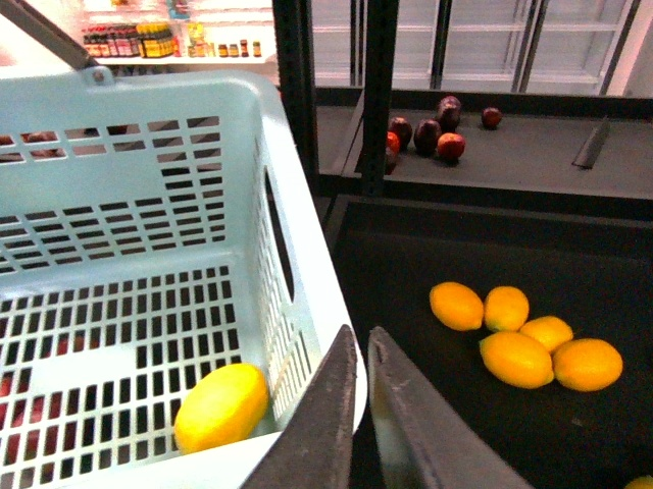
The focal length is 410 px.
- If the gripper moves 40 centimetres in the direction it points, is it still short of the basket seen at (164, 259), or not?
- no
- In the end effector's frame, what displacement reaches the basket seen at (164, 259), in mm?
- 178 millimetres left, 151 millimetres down, 285 millimetres forward
